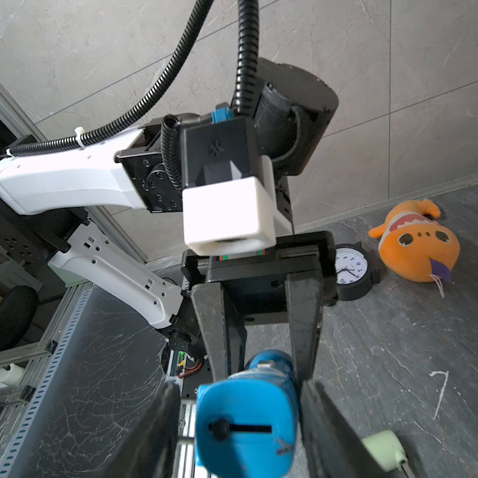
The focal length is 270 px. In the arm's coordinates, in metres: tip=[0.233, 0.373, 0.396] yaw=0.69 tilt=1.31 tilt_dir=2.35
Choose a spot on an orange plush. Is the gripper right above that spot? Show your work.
Orange plush: at (418, 243)
Spot straight below the gripper: (247, 394)
Error right in the image ~ 0.209 m
Error up in the image ~ 0.286 m
Image right, in the arm's axes = (cos(yaw), sin(yaw)) = (cos(0.69), sin(0.69)) = (0.771, 0.637)
Image up, in the arm's axes = (-sin(yaw), cos(yaw)) = (-0.637, 0.771)
Move = error right * image right + error up * image up = 0.209 * (0.771, 0.637) + 0.286 * (-0.637, 0.771) = (-0.021, 0.354) m
New position = tip + move = (0.233, 0.373) + (-0.021, 0.354) = (0.212, 0.727) m
Length of the move = sqrt((-0.021)**2 + 0.354**2) = 0.355 m
Lined up (within 0.02 m)? 0.355 >= 0.02, so no
